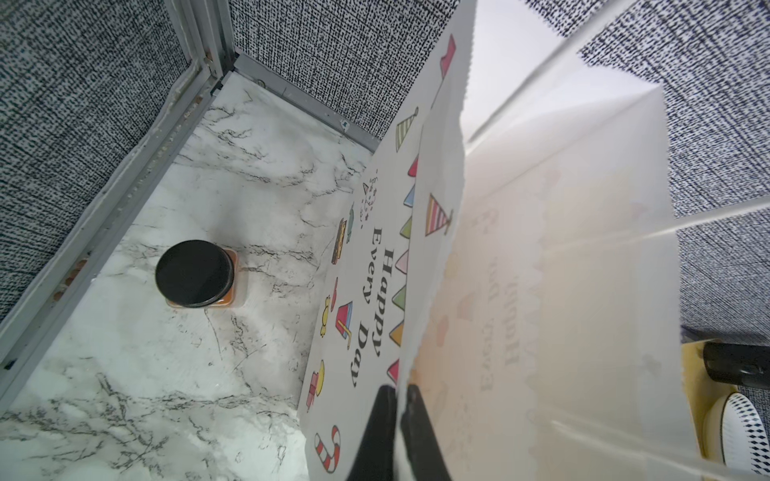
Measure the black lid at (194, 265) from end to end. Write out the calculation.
Physical size ~ 4.2 cm
Edge pixels: (194, 240), (194, 306)
Size in the image = 306 - 240 = 66 px
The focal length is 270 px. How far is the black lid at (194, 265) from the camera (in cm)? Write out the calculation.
Distance = focal length * physical size / size in the image = 270 * 4.2 / 66 = 17.2 cm
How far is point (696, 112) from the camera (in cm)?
26.2
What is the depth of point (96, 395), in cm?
22.6
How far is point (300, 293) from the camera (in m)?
0.301
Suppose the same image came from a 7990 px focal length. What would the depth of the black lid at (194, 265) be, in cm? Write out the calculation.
Distance = focal length * physical size / size in the image = 7990 * 4.2 / 66 = 508.5 cm
